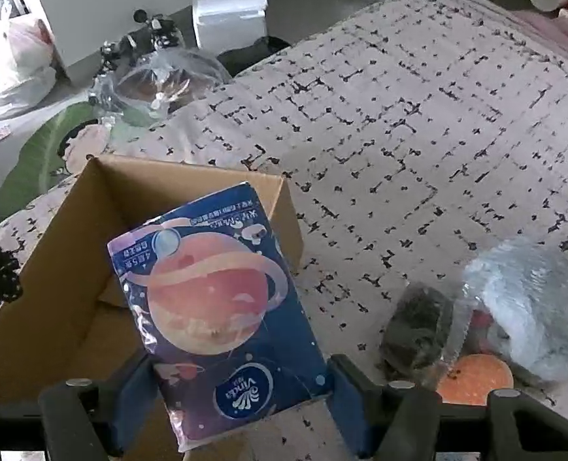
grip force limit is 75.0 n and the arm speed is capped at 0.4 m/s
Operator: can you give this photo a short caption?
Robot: gripper holding a dark blue planet-print item by an open box
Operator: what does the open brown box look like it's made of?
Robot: cardboard
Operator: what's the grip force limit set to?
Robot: 75.0 n
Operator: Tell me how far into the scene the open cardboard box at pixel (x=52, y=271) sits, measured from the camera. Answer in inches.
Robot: 12.4 inches.
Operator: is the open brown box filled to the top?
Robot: no
